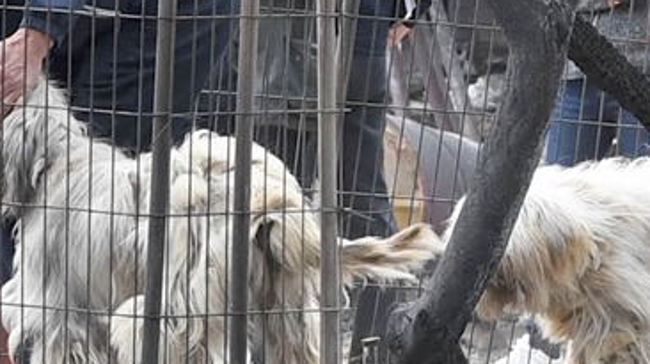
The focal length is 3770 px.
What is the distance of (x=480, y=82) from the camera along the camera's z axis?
76.3 feet

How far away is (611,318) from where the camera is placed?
1384 centimetres

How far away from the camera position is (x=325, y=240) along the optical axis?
11.5 m

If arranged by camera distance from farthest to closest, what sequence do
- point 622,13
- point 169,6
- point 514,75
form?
1. point 622,13
2. point 169,6
3. point 514,75

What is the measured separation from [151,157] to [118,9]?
0.49 m

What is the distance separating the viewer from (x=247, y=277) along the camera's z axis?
1134cm

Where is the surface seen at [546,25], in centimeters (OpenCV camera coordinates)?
(43, -31, 739)

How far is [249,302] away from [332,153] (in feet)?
2.02

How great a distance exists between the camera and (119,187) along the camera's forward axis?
12.4 m

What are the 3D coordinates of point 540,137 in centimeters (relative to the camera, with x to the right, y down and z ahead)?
(43, -9, 753)

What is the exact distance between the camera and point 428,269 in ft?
44.9

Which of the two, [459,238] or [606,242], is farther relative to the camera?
[606,242]

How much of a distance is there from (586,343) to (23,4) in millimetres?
2621

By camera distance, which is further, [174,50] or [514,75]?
[174,50]

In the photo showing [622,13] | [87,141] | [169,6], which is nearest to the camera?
[169,6]

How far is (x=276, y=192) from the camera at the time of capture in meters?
12.2

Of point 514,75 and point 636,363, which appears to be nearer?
point 514,75

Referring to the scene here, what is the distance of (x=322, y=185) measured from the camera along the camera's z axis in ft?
37.2

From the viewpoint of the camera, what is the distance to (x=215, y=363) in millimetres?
12234

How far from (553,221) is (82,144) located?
6.00ft

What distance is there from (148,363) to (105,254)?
172 cm

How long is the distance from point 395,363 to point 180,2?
468cm

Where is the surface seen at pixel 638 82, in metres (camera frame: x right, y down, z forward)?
(0.66, -0.21, 7.92)
